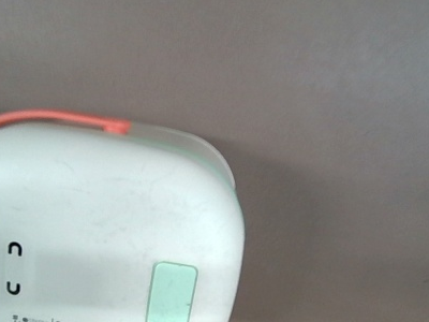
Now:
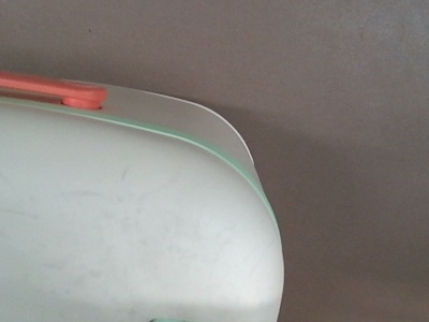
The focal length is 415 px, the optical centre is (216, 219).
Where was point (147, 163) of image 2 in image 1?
[156, 164]
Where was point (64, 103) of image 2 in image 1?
[104, 130]
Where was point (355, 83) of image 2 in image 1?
[310, 122]
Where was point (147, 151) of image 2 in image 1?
[156, 157]
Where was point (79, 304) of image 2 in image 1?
[112, 250]
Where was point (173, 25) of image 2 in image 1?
[175, 79]
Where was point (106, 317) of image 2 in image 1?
[128, 259]
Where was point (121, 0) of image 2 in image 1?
[138, 62]
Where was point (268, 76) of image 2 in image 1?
[245, 117]
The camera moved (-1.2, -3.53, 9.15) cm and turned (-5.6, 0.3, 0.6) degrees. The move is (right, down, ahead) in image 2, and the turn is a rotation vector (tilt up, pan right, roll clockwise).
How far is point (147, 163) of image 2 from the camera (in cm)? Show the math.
In image 1: (156, 164)
Lens distortion: small
Without the rotation = (156, 164) rotated by (5.6, -0.3, -0.6) degrees = (152, 123)
Parallax in y = 123 - 163 = -40 px
Pixels from centre = 123 - 219 = -96 px
Depth = (focal length * move down - pixels from centre * move ahead) / parallax = (415 * (-3.53) - (-96) * 9.15) / (-40) = (-1464.95 - (-878.4)) / (-40) = -586.55 / (-40) = 14.7 cm
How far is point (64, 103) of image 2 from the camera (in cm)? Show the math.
In image 1: (104, 130)
Lens distortion: small
Without the rotation = (104, 130) rotated by (5.6, -0.3, -0.6) degrees = (98, 88)
Parallax in x = 98 - 64 = 34 px
Pixels from centre = 98 - 216 = -118 px
Depth = (focal length * move right - pixels from centre * move ahead) / parallax = (415 * (-1.2) - (-118) * 9.15) / 34 = (-498 - (-1079.7)) / 34 = 581.7 / 34 = 17.1 cm
